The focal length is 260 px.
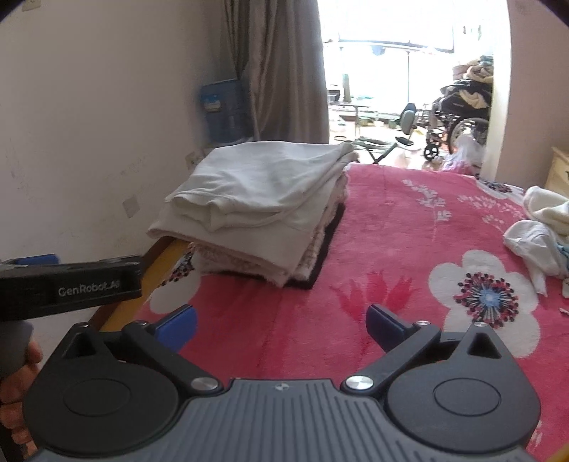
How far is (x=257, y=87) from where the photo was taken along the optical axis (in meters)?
1.444

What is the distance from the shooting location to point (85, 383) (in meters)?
0.044

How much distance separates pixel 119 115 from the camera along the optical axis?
0.958 metres

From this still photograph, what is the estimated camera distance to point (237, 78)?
1.455m

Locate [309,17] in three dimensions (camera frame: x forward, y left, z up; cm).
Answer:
(108.9, -15.7, 128.8)

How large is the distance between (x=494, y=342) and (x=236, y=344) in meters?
0.334

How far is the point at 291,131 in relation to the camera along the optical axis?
160.4 cm

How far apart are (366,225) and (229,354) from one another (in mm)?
369

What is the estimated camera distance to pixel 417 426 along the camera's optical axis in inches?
1.47

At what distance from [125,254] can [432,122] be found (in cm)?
239.4

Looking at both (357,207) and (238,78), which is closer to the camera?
(357,207)

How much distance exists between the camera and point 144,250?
126.9 cm

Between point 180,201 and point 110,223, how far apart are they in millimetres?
930

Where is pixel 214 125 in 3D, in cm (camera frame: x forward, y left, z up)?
(154.0, 43.2, 75.6)

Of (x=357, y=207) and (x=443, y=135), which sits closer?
(x=357, y=207)

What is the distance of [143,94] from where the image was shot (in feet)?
3.450

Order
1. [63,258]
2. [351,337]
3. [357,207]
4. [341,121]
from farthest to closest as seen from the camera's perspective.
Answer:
[341,121], [63,258], [357,207], [351,337]

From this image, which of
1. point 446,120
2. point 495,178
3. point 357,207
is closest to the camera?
point 357,207

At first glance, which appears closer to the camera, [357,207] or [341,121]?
[357,207]

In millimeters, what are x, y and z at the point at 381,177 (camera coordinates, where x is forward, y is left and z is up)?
(681, -275, 185)

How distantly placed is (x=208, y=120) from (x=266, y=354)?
5.159 ft

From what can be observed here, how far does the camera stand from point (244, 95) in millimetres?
1466

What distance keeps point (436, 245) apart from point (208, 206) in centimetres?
42.8
